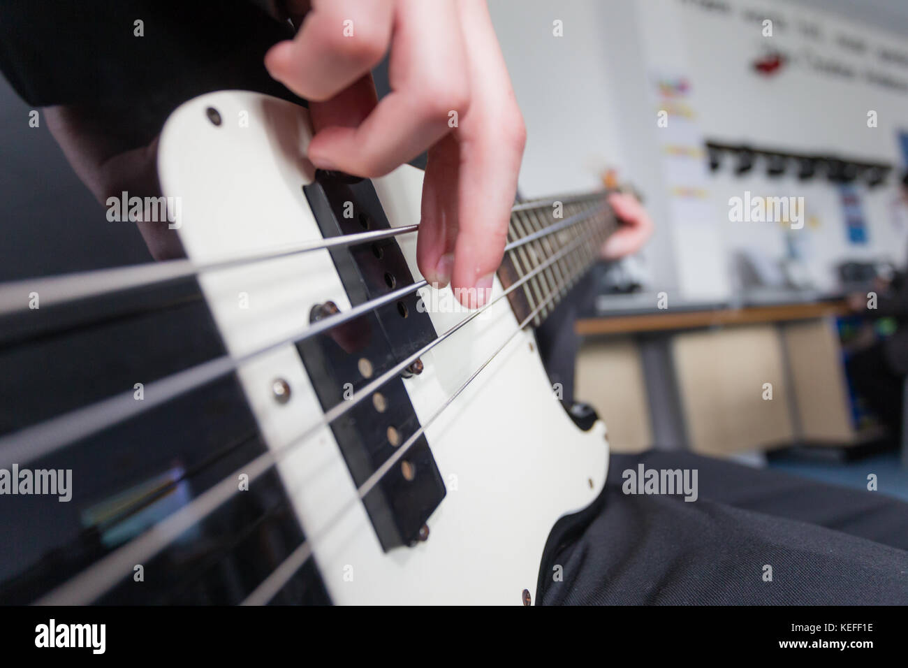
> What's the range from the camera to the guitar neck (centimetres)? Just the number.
77.2
